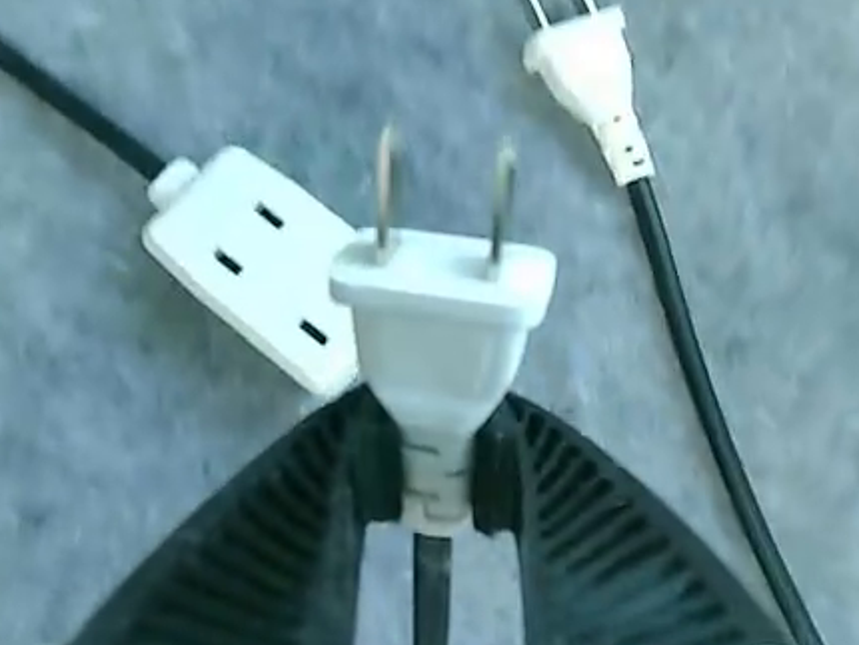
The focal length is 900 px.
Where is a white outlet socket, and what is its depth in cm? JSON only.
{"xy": [254, 264], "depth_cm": 17.3}
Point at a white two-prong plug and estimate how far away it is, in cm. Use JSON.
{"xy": [444, 308], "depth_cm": 10.9}
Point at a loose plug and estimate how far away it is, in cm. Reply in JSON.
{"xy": [588, 70], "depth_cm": 20.5}
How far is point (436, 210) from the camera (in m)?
0.201
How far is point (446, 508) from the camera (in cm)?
12.7
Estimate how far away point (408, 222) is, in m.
0.199
